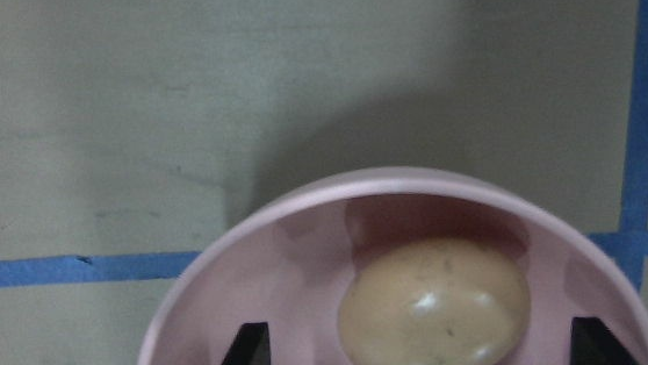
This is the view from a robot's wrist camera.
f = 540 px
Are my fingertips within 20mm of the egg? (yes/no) yes
